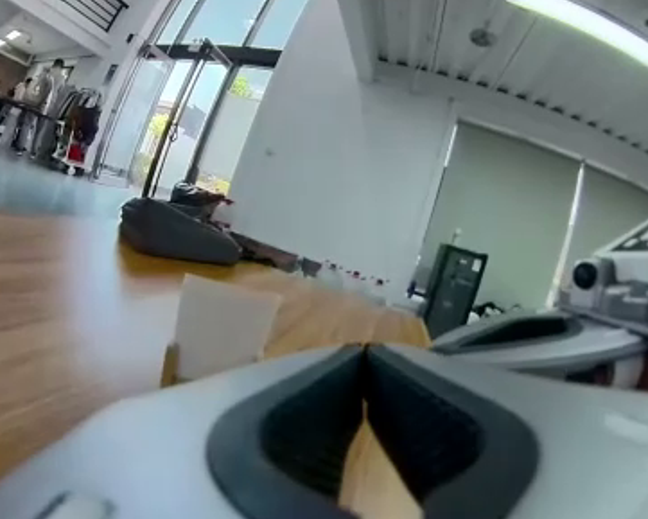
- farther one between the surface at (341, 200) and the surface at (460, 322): surface at (341, 200)
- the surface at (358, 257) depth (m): 2.9
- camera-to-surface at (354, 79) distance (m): 2.7
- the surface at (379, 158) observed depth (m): 2.7
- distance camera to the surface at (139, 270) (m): 0.5
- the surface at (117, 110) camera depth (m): 3.5
